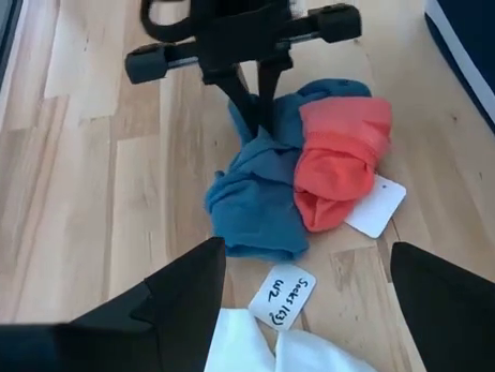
> Looking at the picture, what's the actual width of the small printed tag at (280, 299)?
About 0.035 m.
> Estimate the real-world distance between the small printed tag at (280, 299) and the white garment at (313, 363).
About 0.057 m.
> If I'm looking through this camera, how far away is the white garment at (313, 363)?
About 0.222 m.
